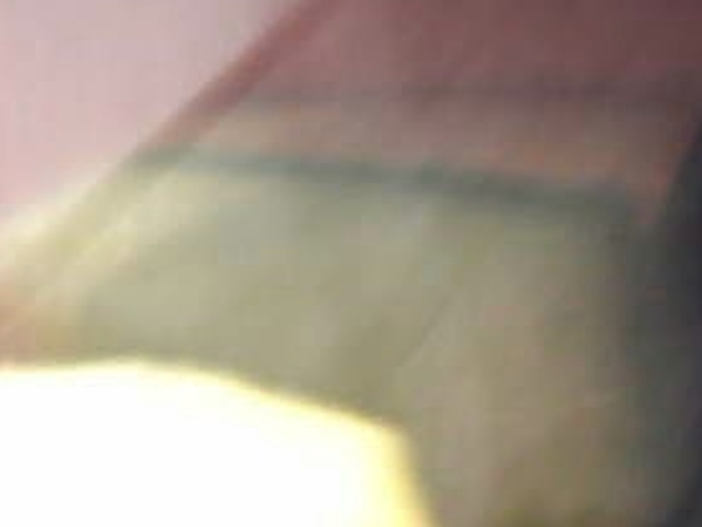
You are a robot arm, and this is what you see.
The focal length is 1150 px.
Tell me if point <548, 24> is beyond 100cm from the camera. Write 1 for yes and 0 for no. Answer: 0
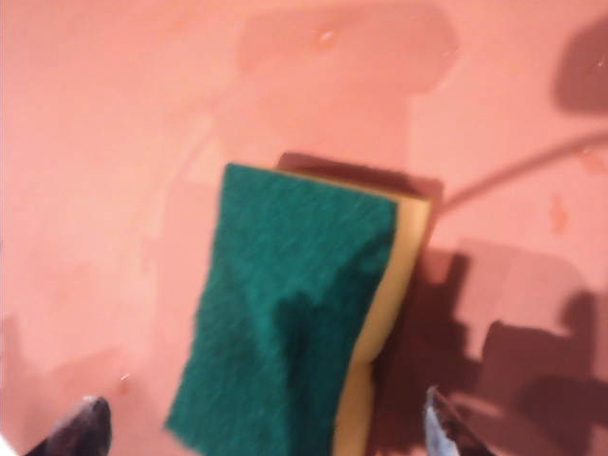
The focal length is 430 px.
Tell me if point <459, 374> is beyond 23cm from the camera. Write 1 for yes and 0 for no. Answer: 0
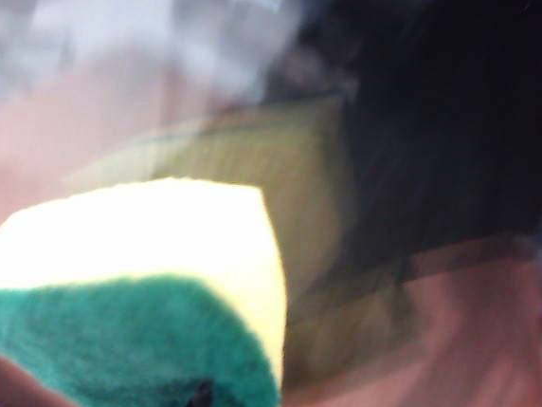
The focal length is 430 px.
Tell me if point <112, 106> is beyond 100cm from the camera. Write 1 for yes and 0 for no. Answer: 0
